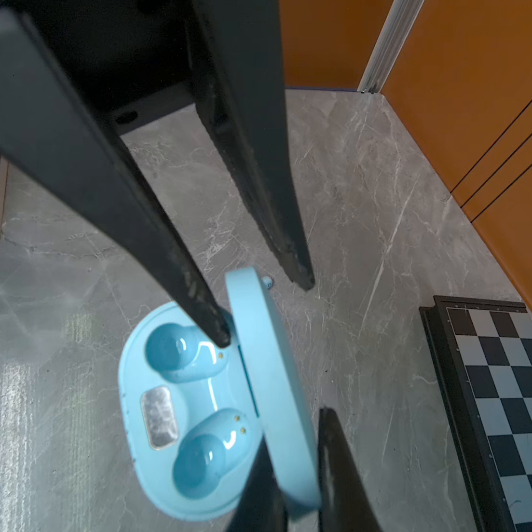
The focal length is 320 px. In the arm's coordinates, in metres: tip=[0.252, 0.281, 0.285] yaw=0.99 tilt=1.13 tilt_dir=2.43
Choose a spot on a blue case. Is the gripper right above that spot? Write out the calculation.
Blue case: at (206, 398)
Going straight down, the gripper lands at: (219, 476)
Error right in the image ≈ -0.027 m
Error up in the image ≈ 0.006 m
Image right, in the arm's axes = (cos(yaw), sin(yaw)) = (cos(0.99), sin(0.99)) = (0.549, 0.836)
Image up, in the arm's axes = (-sin(yaw), cos(yaw)) = (-0.836, 0.549)
Move = error right * image right + error up * image up = -0.027 * (0.549, 0.836) + 0.006 * (-0.836, 0.549) = (-0.020, -0.019) m
Goal = tip + move = (0.252, 0.281) + (-0.020, -0.019) = (0.232, 0.262) m
Distance to move = sqrt((-0.020)^2 + (-0.019)^2) = 0.028 m
Lined up (within 0.02 m)? 0.028 >= 0.02, so no
